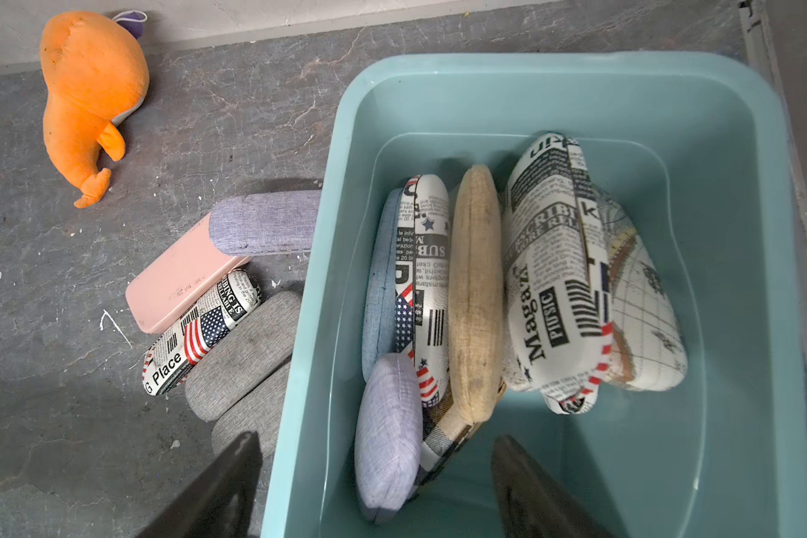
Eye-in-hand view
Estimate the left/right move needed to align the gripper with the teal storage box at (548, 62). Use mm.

Right by 94 mm.

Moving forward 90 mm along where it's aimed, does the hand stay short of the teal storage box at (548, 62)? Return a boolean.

True

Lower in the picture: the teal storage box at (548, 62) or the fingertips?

The fingertips.

